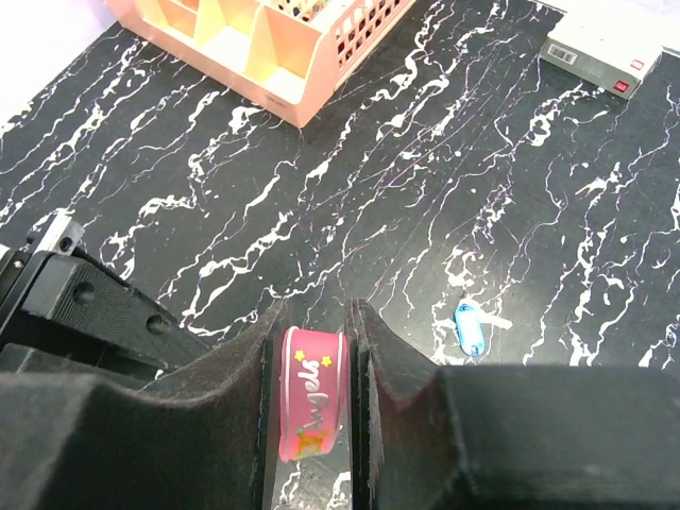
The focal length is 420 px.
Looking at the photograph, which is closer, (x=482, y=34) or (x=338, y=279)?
(x=338, y=279)

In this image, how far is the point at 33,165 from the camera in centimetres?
50.1

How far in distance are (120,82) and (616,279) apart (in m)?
0.62

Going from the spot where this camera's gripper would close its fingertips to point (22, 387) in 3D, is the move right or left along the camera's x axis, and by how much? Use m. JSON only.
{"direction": "left", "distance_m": 0.018}

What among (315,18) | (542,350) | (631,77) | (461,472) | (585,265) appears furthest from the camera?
(315,18)

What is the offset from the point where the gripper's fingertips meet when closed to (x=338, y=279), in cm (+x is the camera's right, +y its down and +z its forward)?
(0.6, 0.4, 27.3)

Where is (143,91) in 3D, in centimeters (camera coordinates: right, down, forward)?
(-25.1, -21.3, 52.8)

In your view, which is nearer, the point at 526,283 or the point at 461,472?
the point at 461,472

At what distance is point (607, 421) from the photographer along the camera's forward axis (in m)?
0.03

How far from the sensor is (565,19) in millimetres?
478

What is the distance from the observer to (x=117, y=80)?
1.765ft

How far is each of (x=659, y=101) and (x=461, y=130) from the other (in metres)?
0.23

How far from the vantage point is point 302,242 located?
0.44 meters

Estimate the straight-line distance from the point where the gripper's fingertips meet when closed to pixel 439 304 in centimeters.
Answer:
27.9

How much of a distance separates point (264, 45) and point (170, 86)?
14.2cm

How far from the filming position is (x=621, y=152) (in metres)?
0.45

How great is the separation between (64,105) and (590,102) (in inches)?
25.37

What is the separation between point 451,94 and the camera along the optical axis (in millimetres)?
493

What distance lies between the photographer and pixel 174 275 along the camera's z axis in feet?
1.44

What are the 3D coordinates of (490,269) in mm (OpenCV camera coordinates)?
(149, 10, 416)

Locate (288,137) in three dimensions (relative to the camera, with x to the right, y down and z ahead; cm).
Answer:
(-6.1, -14.2, 48.7)

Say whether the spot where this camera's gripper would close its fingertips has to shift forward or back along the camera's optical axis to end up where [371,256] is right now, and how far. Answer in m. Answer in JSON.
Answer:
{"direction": "forward", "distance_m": 0.280}

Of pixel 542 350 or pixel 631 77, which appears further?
pixel 631 77

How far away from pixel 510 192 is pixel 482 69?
6.71 inches

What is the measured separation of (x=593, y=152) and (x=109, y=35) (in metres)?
0.63

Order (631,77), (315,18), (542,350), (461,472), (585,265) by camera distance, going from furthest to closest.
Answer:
(315,18)
(631,77)
(585,265)
(542,350)
(461,472)

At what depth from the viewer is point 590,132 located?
1.518ft
